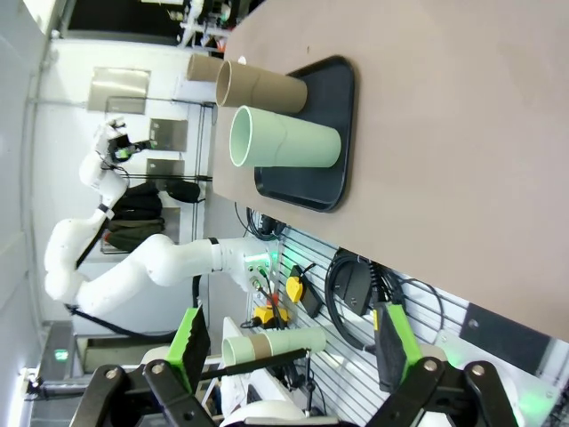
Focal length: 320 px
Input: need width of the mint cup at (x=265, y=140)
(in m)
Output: 0.074 m
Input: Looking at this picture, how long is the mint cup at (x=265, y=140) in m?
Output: 0.170 m
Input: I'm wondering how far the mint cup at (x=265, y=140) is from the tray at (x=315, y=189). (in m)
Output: 0.171 m
